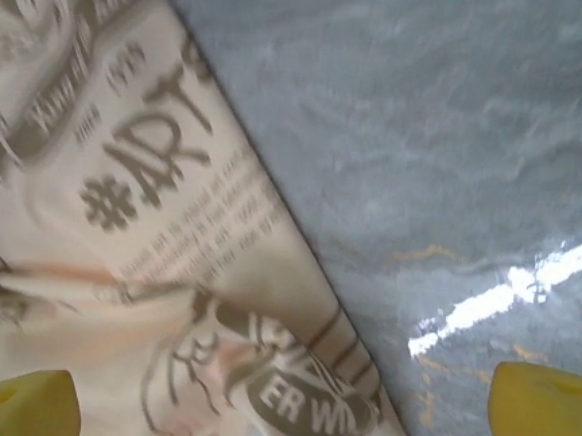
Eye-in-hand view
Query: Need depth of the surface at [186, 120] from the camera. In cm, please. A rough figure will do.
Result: 18 centimetres or so.
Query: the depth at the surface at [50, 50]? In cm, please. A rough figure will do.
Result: About 18 centimetres from the camera.
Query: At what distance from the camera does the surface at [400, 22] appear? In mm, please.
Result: 137 millimetres.
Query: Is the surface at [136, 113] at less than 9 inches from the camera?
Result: Yes
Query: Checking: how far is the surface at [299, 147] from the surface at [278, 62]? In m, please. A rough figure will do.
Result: Around 0.03 metres, point to point.
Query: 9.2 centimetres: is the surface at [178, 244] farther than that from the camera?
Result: Yes
